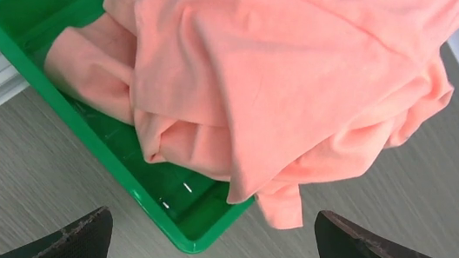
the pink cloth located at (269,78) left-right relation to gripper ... right
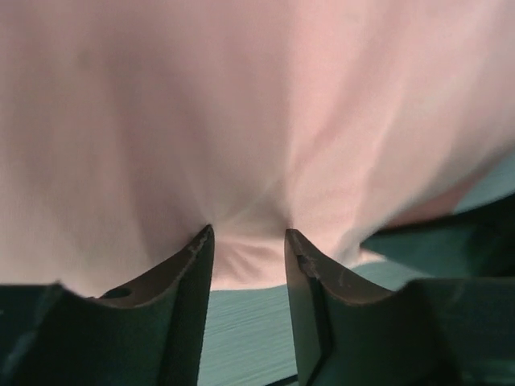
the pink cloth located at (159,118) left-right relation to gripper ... left
